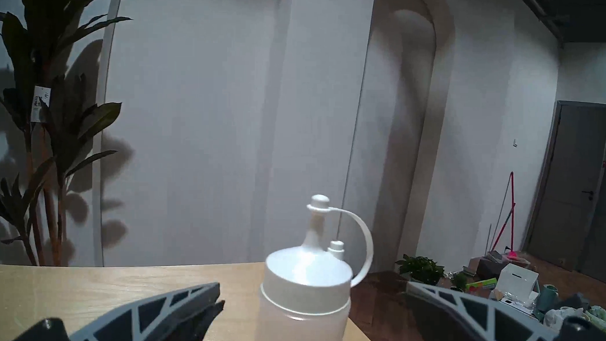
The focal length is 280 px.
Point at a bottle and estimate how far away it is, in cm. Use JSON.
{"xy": [307, 282], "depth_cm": 13.3}
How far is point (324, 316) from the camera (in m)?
0.14
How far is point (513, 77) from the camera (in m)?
2.78
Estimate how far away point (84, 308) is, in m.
0.25
